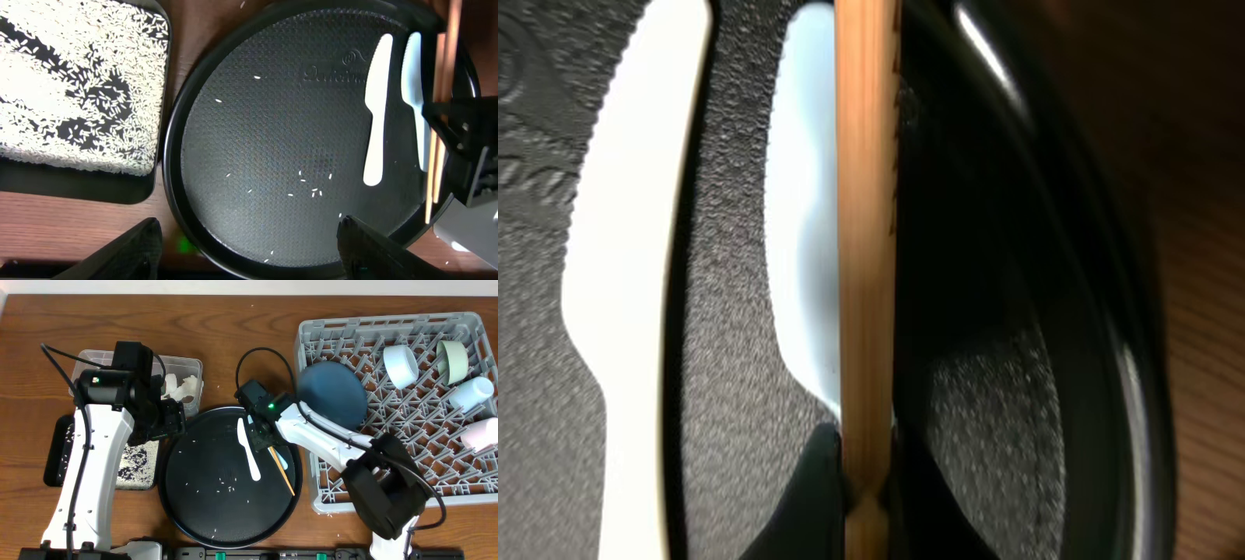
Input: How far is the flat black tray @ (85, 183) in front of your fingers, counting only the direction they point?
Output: About 139 mm.
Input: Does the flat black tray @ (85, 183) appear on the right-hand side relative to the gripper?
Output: No.
